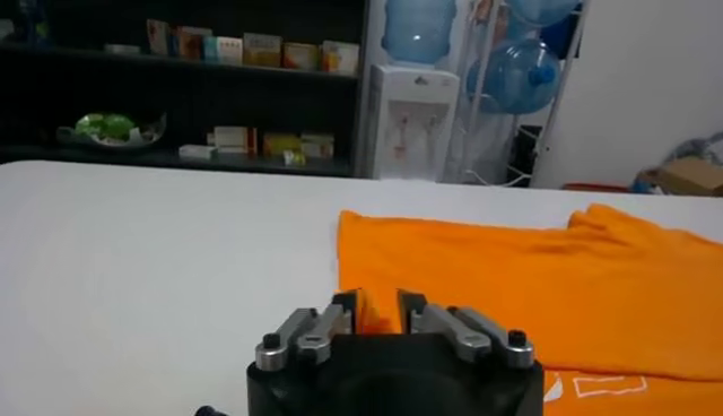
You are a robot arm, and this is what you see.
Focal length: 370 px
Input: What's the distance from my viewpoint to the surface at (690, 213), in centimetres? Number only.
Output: 58.7
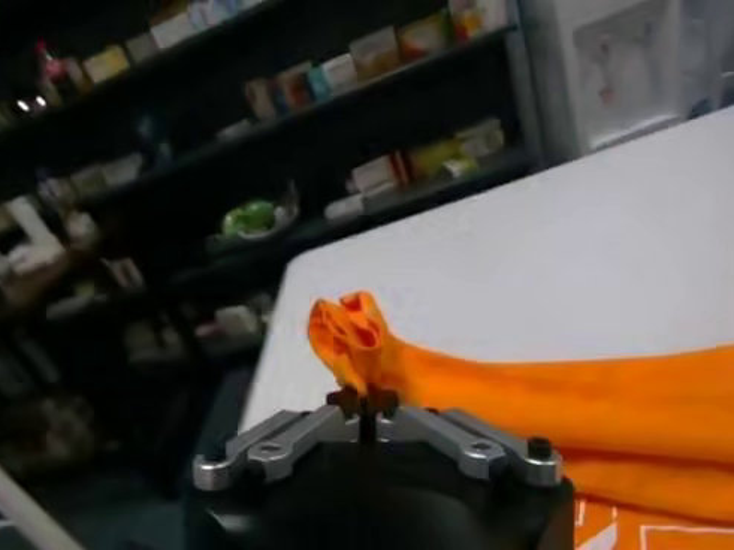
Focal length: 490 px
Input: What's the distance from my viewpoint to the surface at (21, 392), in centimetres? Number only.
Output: 210.5
